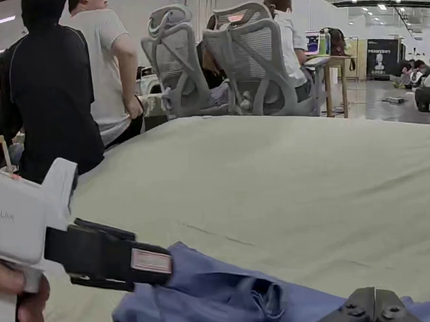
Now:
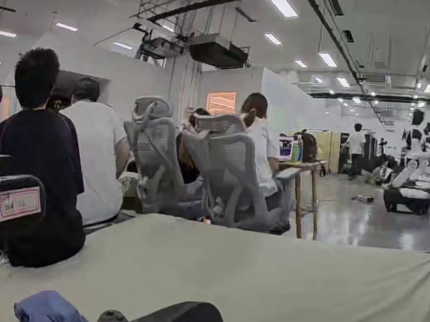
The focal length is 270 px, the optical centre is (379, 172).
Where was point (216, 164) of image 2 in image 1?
[241, 57]
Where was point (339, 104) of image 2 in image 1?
[363, 13]
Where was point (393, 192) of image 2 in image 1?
[425, 92]
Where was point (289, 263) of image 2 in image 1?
[323, 135]
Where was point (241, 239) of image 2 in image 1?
[273, 121]
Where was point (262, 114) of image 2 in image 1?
[285, 8]
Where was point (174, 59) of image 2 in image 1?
out of view
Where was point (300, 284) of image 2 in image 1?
[337, 149]
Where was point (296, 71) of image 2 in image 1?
out of view
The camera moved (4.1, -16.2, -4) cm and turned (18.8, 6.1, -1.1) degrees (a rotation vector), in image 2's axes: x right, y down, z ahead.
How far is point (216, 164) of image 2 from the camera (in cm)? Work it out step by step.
In image 1: (241, 57)
Lens distortion: too large to triangulate
Depth ≈ 126.9 cm
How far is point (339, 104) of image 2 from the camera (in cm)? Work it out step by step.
In image 1: (363, 13)
Lens distortion: too large to triangulate
Depth ≈ 716.3 cm
